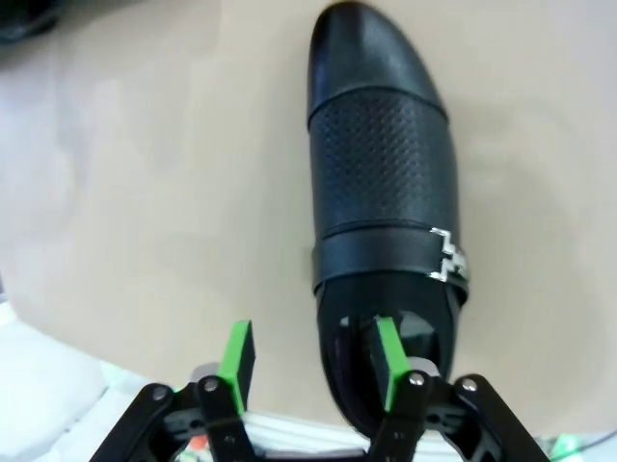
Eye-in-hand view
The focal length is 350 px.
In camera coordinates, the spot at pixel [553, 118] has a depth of 19 centimetres.
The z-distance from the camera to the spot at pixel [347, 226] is 17 centimetres.
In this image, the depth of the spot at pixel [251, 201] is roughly 26 centimetres.
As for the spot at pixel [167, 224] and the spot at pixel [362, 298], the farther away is the spot at pixel [167, 224].
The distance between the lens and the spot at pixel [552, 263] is 21 centimetres.
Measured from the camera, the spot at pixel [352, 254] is 16 centimetres away.
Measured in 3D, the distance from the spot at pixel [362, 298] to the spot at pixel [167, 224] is 20 centimetres.
